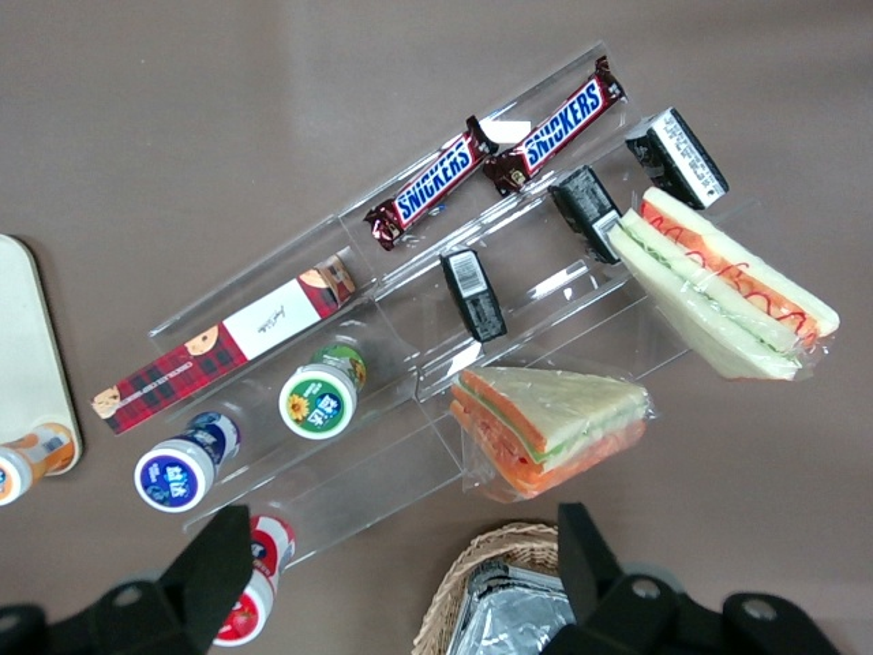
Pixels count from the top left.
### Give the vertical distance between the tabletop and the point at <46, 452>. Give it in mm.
41mm

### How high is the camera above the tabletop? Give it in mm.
535mm

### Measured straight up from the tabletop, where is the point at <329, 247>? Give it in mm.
0mm

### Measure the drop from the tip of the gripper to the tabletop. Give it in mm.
395mm

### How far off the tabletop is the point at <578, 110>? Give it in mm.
47mm

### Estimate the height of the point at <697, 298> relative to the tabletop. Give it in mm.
211mm

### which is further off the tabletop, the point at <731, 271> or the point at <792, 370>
the point at <792, 370>

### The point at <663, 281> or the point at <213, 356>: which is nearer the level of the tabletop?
the point at <213, 356>

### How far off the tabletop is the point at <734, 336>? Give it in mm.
234mm

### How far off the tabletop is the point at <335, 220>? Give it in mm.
0mm

